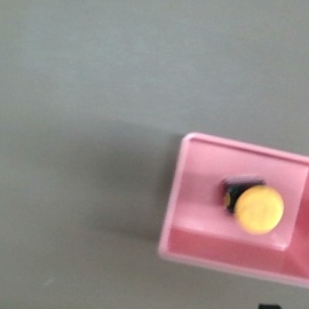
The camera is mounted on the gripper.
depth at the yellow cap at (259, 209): 0.36 metres
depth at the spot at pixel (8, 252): 0.44 metres
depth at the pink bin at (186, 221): 0.44 metres
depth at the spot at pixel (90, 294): 0.45 metres
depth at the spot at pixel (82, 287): 0.45 metres
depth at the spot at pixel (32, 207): 0.44 metres
